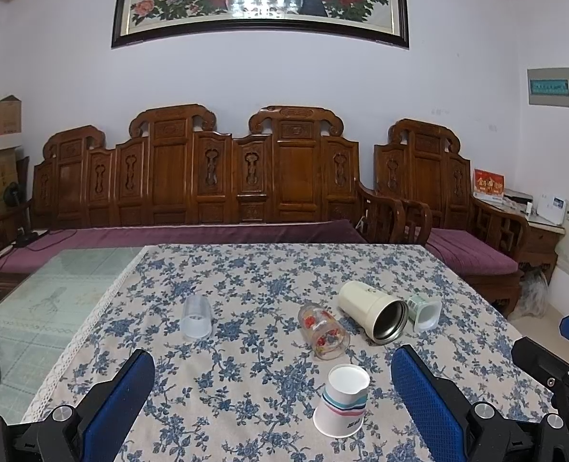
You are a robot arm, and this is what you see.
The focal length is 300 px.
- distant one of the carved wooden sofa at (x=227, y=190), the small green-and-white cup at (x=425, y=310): The carved wooden sofa.
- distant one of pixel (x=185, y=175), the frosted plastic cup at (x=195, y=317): Pixel (x=185, y=175).
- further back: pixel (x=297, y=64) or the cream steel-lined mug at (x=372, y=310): Pixel (x=297, y=64).
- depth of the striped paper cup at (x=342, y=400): 0.298m.
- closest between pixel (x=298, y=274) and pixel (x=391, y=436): Pixel (x=391, y=436).
